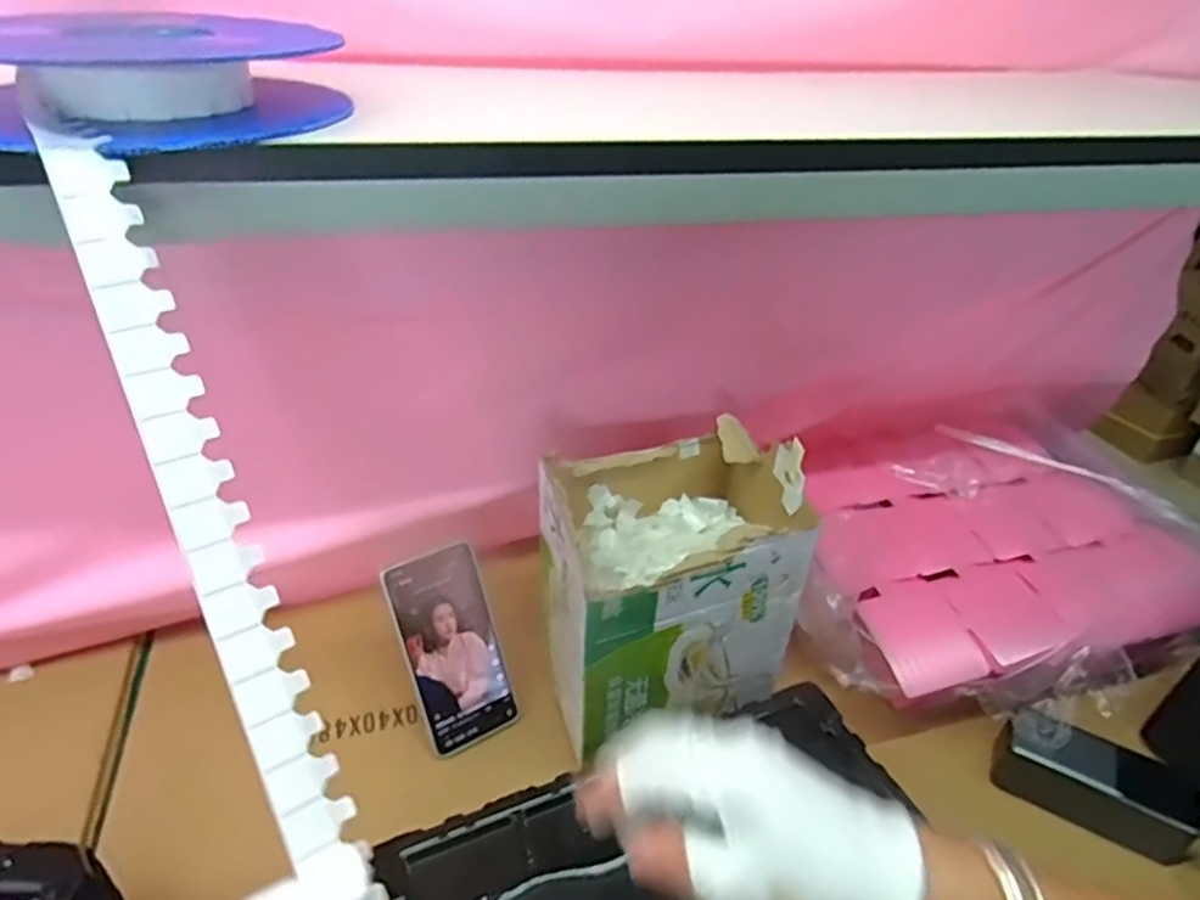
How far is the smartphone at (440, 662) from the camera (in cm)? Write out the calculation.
Edges: (423, 554), (484, 739)
Real size across the line of sight ≈ 16.3 cm
Size in pixels = √((484 - 423)² + (739 - 554)²) = 195 px
Focal length ≈ 730 px
Depth = focal length × real size / size in pixels = 730 × 16.3 / 195 = 61.0 cm
